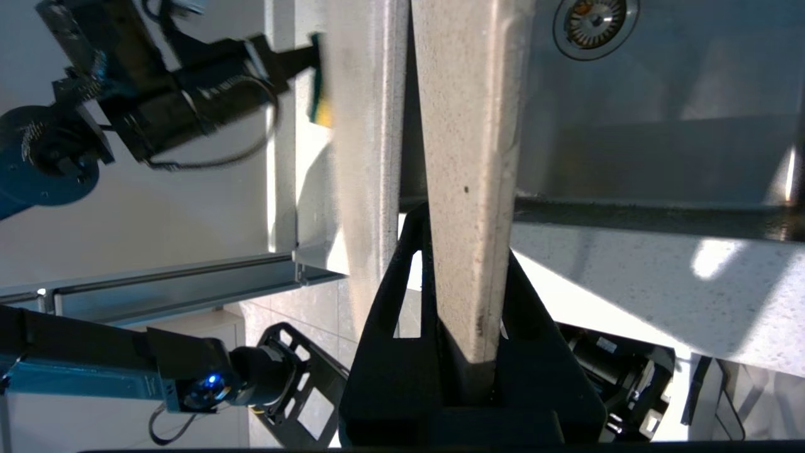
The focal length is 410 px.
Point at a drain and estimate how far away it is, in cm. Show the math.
Location: (594, 22)
Endpoints: (553, 30), (631, 30)
Size in the image = 631 − 553 = 78 px
True size ≈ 10.4 cm
Distance from the camera = focal length × true size ÷ size in the image = 410 × 10.4 ÷ 78 = 54.7 cm
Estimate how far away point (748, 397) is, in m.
0.849
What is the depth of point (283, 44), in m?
0.713
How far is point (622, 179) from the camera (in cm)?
52.9
